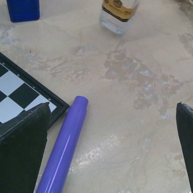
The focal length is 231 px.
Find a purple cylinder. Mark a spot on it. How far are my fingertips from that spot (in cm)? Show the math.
Where the fingertips would meet: pixel (112, 106), depth ≈ 14.8 cm
Purple cylinder: pixel (65, 147), depth ≈ 33.8 cm
Ahead = object depth − fingertip depth = 33.8 − 14.8 = 19.0 cm
Right of the fingertips ≈ -8.1 cm
Down from the fingertips ≈ 9.2 cm
Distance = √(ahead² + right² + down²) = √(19.0² + (-8.1)² + 9.2²) = 22.6 cm
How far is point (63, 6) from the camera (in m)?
0.541
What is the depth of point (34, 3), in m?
0.458
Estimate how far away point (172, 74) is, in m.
0.510
